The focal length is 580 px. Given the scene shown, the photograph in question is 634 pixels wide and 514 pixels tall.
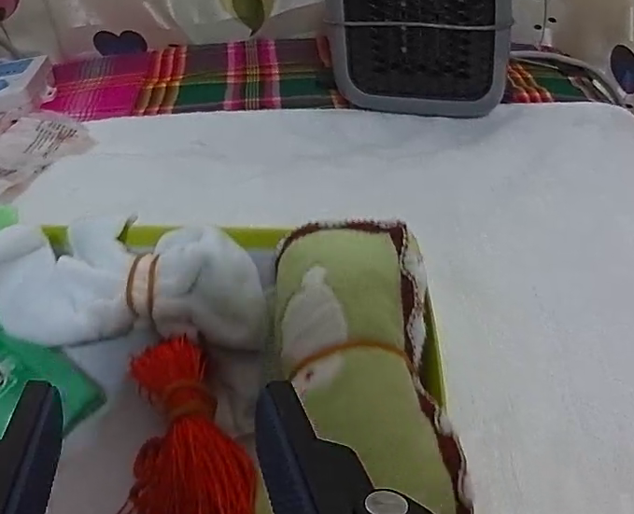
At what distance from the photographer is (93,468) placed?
6.61 inches

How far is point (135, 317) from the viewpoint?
0.188 metres

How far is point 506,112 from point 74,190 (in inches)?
10.92

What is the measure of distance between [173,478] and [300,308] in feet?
0.199

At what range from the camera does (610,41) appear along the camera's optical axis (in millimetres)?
434

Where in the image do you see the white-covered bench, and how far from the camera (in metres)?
(576, 326), 0.224 metres

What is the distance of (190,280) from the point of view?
18.8 centimetres

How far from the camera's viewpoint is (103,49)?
46.3cm

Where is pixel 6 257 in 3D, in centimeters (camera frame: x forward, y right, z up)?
(18.0, -10.8, 0.0)

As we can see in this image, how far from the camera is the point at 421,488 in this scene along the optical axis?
4.85 inches

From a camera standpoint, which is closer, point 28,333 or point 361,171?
point 28,333

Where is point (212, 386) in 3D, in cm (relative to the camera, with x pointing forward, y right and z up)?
(18.2, -3.3, -4.2)

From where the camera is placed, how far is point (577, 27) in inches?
17.99

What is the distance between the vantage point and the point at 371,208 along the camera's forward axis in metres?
0.280

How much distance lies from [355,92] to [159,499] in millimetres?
283

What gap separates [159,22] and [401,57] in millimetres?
230

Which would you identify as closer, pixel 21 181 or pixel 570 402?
pixel 570 402

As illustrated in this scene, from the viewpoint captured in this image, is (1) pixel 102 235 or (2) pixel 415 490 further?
(1) pixel 102 235
